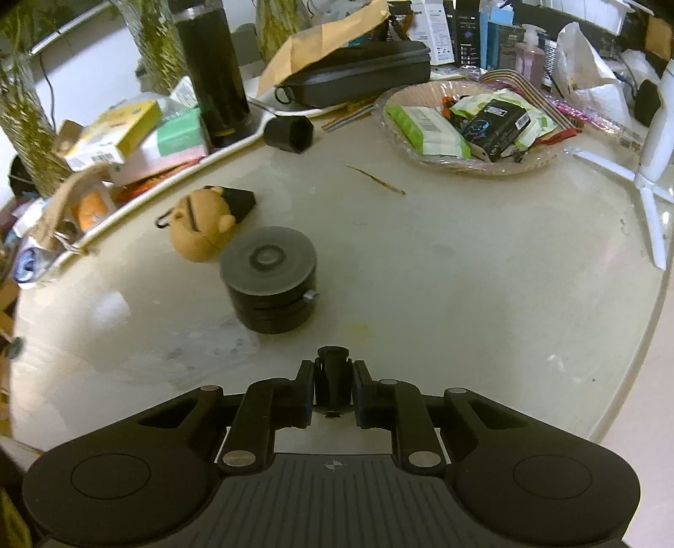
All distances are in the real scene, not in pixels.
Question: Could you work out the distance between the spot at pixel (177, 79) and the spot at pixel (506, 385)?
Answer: around 21.8 in

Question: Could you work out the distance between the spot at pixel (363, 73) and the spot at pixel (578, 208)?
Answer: around 11.7 in

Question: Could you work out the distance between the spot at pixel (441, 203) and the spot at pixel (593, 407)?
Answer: around 8.1 in

